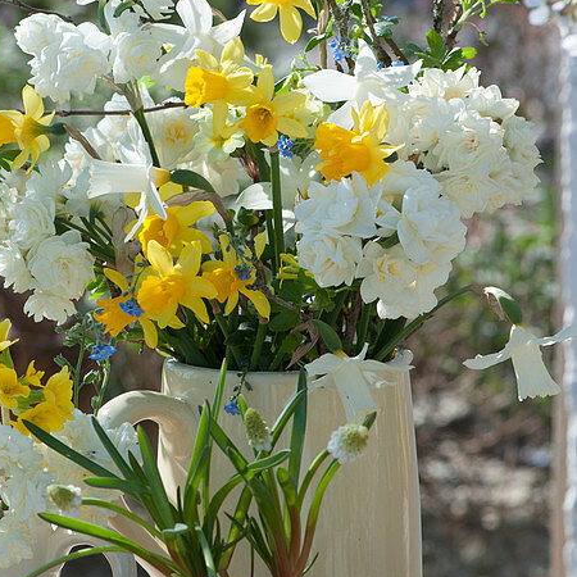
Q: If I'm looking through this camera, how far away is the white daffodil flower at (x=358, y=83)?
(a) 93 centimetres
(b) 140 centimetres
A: b
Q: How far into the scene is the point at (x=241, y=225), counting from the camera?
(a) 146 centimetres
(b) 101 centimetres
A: a
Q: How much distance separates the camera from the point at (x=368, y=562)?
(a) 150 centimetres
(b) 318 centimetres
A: a
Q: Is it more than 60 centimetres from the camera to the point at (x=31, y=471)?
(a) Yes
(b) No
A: a
